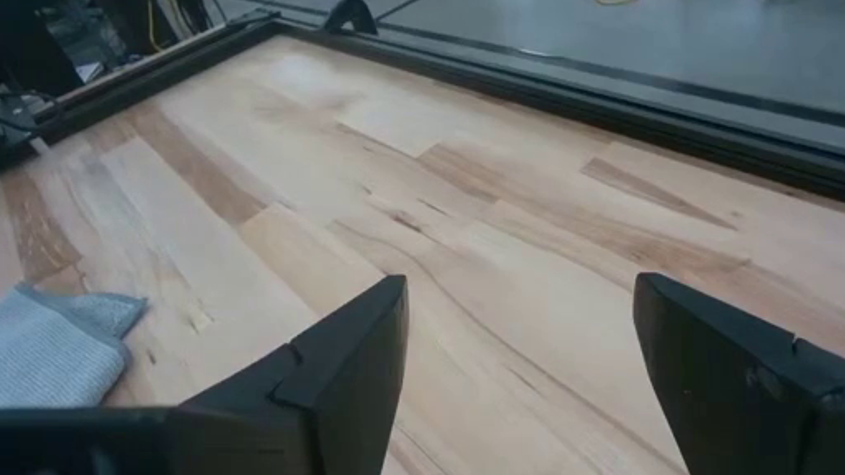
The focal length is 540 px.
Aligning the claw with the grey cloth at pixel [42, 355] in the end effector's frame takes 26 centimetres to the left and 14 centimetres down.
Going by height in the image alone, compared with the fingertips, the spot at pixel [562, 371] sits lower.
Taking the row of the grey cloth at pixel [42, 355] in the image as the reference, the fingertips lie above it.
